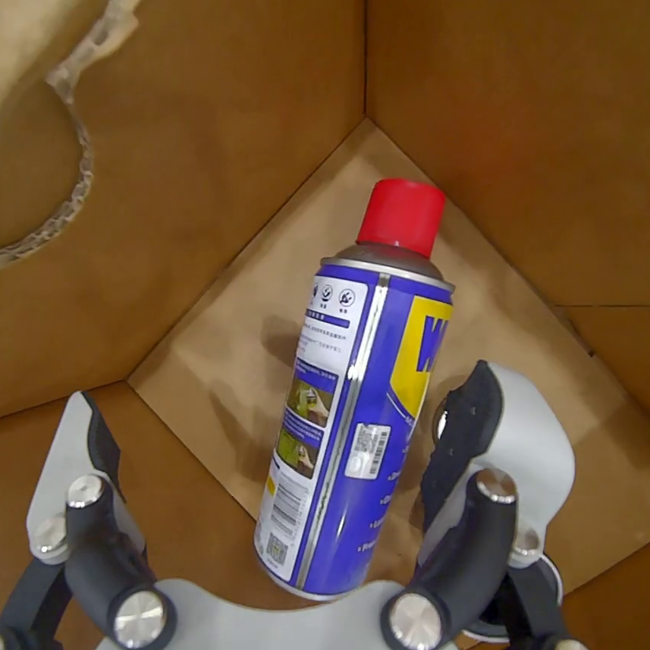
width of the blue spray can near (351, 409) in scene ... 5.8 centimeters.
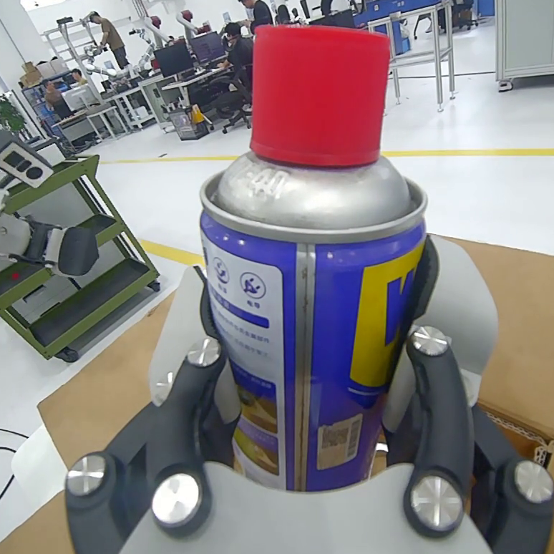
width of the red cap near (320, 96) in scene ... 3.1 centimeters.
